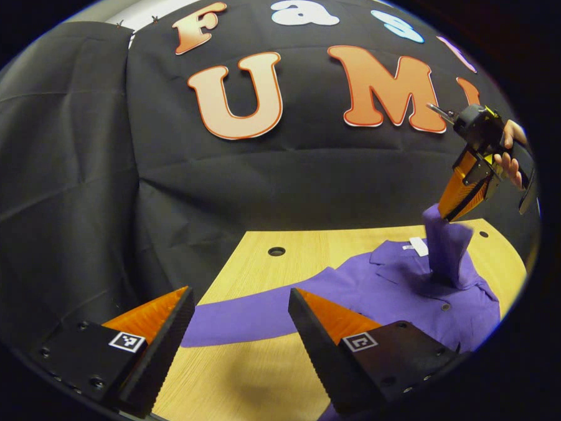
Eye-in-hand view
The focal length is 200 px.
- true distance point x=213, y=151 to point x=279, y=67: 40.5 centimetres
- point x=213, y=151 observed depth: 64.1 centimetres
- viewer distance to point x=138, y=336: 5.6 centimetres
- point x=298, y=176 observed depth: 65.7 centimetres
